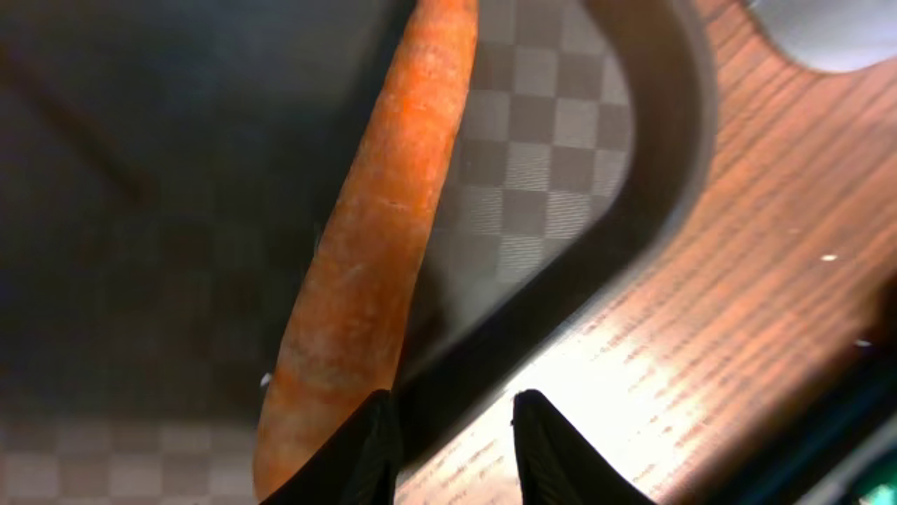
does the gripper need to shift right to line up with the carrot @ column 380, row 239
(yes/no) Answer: No.
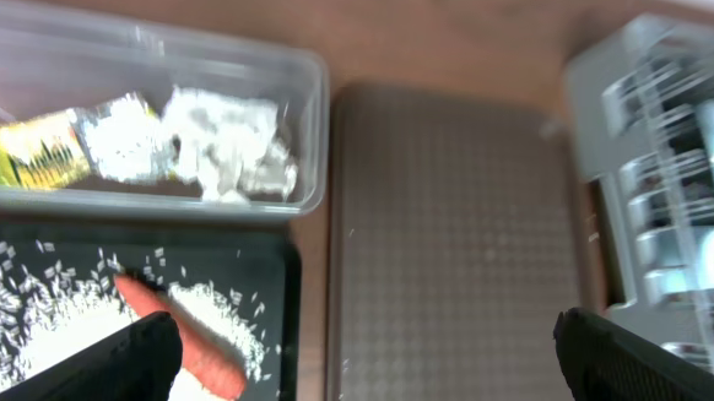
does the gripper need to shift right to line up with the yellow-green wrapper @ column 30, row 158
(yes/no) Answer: No.
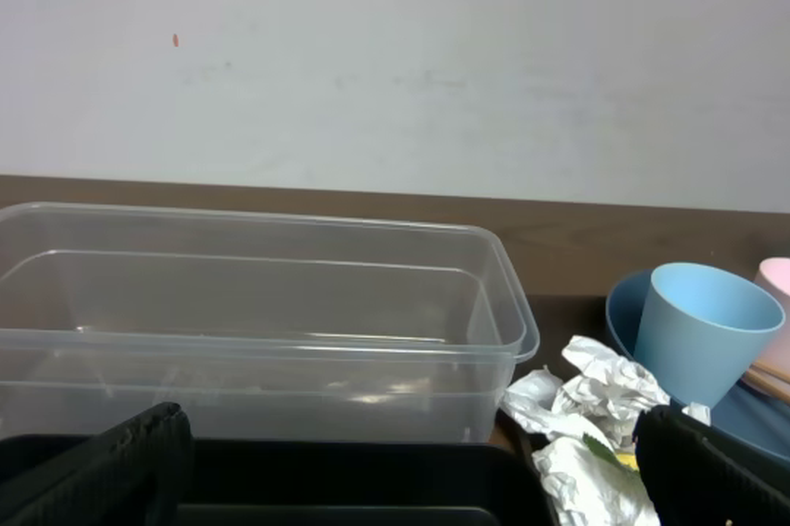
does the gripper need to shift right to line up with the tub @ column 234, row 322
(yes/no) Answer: No.
